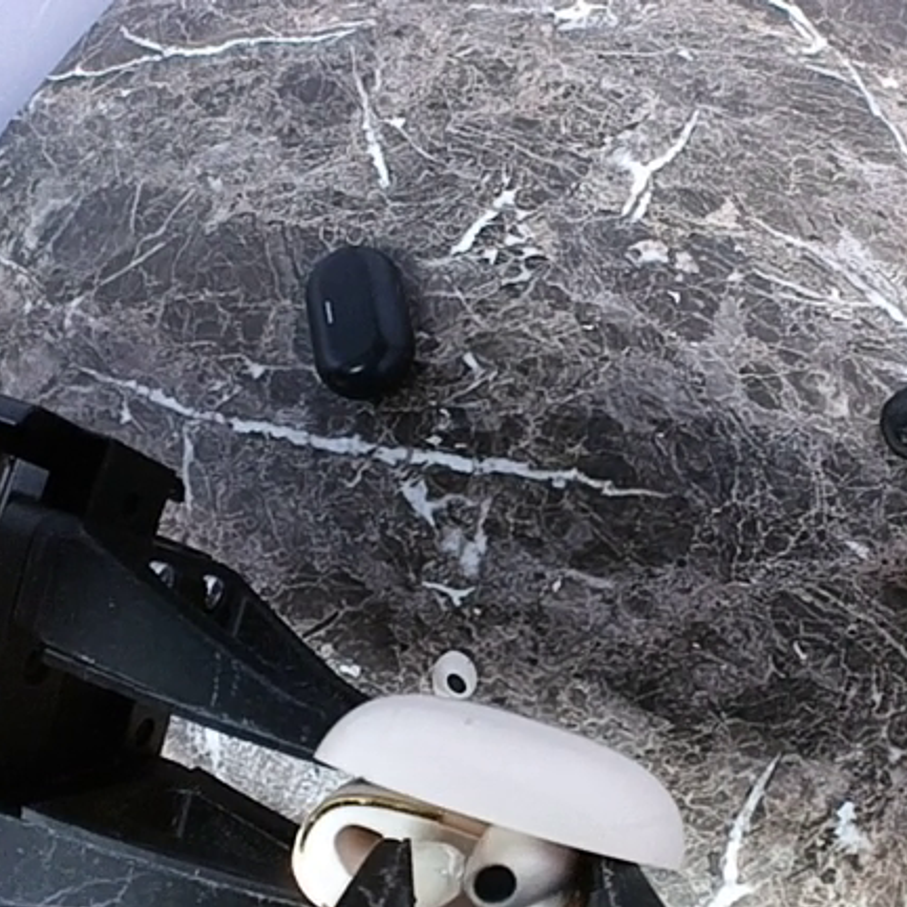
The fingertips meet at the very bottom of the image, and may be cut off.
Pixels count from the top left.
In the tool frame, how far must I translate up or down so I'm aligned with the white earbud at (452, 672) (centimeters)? 6.7cm down.
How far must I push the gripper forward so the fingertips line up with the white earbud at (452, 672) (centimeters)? Approximately 13.0cm.
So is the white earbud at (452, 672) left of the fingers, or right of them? Left.
